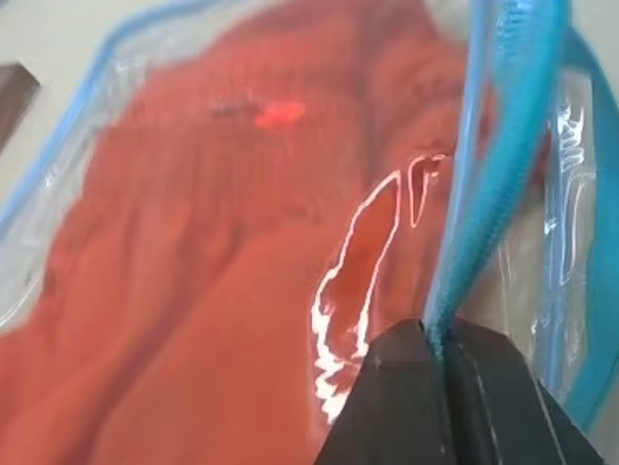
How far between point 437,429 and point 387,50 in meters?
0.138

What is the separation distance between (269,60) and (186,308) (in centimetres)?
8.4

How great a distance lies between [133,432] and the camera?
14.0 cm

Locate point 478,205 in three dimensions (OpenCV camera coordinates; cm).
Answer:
(2.4, -0.4, 9.2)

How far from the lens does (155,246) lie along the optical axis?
17.6cm

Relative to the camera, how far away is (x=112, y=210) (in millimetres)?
192

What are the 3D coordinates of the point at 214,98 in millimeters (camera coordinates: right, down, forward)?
(-28, -39, 202)

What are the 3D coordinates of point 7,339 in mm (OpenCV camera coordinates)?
(-78, 28, 172)

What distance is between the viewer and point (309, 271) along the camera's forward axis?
14.4cm

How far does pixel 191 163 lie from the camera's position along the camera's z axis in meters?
0.190

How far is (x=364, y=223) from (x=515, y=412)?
83 millimetres

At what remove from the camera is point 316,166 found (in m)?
0.170

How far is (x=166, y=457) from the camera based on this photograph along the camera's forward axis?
0.435ft

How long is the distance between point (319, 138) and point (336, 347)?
68 mm

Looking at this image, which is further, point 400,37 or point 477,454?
point 400,37

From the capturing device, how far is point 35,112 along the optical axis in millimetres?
323

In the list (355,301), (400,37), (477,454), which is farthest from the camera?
(400,37)

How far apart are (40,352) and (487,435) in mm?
133

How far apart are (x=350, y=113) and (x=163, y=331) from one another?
73 millimetres

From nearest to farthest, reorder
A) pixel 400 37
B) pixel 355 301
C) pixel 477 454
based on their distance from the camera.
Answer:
pixel 477 454 < pixel 355 301 < pixel 400 37

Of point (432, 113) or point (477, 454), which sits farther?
point (432, 113)

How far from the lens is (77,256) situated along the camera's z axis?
185 millimetres
